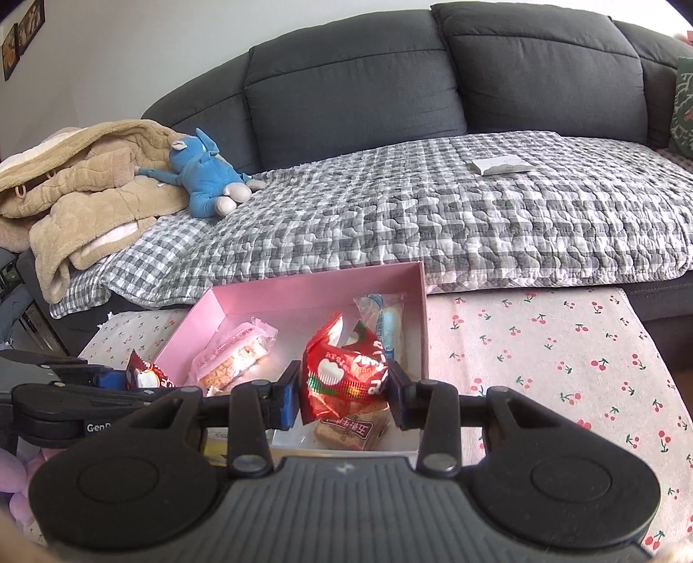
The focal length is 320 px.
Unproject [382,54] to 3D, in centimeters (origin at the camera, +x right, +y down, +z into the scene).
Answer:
(10.1, -62.5, 66.6)

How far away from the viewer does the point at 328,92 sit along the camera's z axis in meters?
0.715

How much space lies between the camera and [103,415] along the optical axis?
0.375 feet

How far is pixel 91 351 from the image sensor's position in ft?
1.374

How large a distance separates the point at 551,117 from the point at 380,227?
627mm

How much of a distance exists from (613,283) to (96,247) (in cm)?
96.0

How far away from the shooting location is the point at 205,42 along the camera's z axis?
2.829 feet

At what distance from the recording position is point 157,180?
782 millimetres

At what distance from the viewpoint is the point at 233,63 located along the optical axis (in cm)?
83.7

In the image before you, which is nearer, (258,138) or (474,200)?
(474,200)

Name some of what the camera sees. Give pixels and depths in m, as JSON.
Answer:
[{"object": "beige blanket", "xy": [82, 181], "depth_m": 0.643}]

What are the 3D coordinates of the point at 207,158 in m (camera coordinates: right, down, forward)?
(-0.332, -0.331, 0.685)

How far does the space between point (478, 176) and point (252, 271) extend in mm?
325

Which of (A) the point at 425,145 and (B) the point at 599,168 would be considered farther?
(A) the point at 425,145

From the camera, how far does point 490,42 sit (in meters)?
0.561

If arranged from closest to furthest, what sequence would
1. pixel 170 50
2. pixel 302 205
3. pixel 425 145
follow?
pixel 302 205 → pixel 425 145 → pixel 170 50

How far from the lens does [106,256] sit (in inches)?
24.39

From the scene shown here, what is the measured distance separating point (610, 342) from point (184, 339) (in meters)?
0.428
